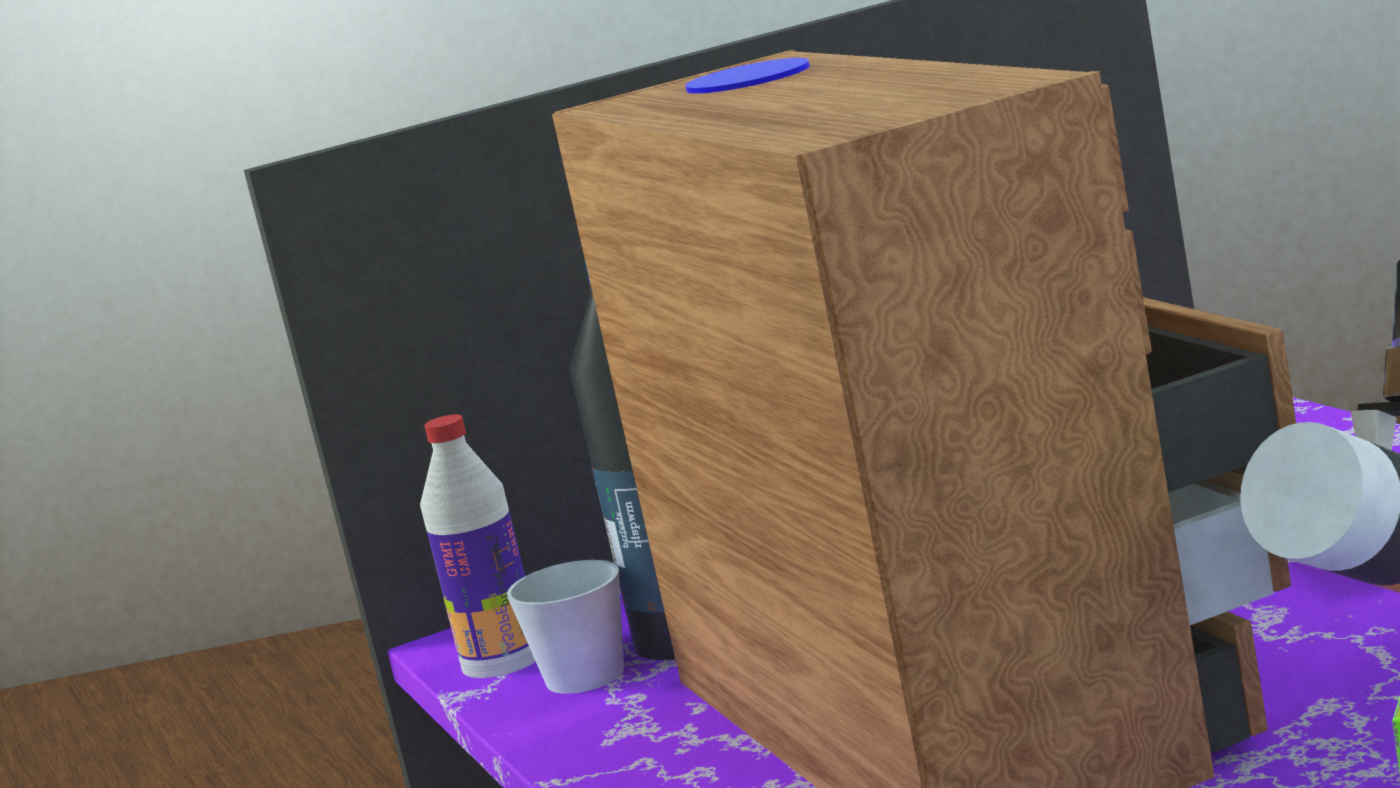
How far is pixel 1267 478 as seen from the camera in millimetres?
1265

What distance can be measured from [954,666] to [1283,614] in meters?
0.40

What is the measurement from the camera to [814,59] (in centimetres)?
158.7

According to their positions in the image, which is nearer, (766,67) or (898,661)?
(898,661)

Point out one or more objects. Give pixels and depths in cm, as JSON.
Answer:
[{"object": "cup", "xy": [572, 623], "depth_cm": 170.8}]

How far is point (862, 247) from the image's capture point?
1238 millimetres

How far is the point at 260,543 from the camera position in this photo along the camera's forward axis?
472.0 centimetres

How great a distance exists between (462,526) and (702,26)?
9.187 feet

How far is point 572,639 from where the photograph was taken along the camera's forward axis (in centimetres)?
171.3

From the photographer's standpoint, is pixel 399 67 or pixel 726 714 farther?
pixel 399 67

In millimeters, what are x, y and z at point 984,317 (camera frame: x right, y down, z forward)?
(159, -43, 1273)

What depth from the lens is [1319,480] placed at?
1241 mm

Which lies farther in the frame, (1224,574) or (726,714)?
(726,714)

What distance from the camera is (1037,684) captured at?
4.353 feet

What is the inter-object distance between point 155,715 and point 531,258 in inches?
110.54

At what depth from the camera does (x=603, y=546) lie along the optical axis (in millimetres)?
1978

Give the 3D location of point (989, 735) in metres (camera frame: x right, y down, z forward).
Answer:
(0.167, 0.197, 1.320)

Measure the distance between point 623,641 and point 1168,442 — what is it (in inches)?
23.66
